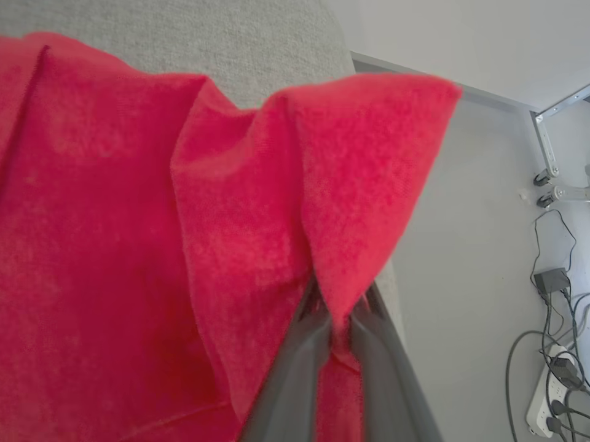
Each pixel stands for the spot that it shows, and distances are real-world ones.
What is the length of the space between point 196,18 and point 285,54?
72 mm

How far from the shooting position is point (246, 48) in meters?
0.243

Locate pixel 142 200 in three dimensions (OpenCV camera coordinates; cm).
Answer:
(-8.2, -1.1, 17.4)

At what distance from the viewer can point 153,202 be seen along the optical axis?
17.2 centimetres

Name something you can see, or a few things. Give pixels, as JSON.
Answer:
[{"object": "garment", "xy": [93, 246]}]

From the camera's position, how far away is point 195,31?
22.5 centimetres

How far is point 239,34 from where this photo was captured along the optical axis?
0.246 m

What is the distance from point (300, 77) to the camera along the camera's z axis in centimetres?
25.9

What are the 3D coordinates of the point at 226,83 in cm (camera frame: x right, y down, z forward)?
(-4.8, -9.6, 21.8)

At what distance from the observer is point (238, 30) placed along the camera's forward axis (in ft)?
0.814

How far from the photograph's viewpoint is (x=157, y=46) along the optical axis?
0.206 m

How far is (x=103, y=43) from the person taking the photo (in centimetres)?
19.0
